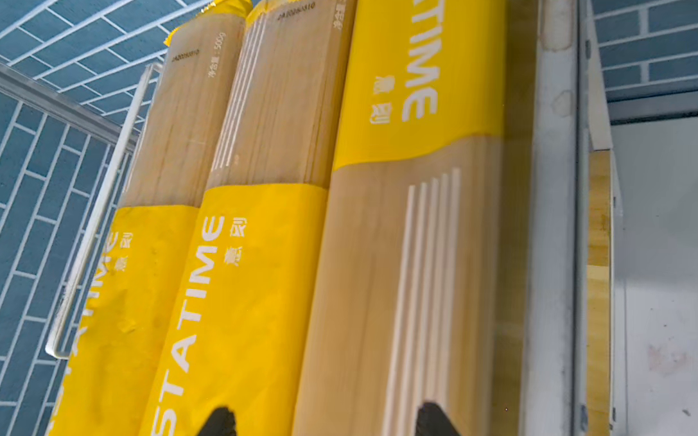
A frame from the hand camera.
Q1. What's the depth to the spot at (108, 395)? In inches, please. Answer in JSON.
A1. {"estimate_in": 8.6}

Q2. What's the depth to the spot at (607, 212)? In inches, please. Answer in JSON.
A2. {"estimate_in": 12.6}

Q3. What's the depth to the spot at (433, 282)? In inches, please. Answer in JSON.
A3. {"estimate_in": 5.9}

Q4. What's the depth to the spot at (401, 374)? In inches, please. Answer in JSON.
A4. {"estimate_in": 5.8}

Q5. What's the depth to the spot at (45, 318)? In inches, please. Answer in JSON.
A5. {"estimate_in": 29.1}

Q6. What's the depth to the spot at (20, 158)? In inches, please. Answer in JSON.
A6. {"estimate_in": 27.3}

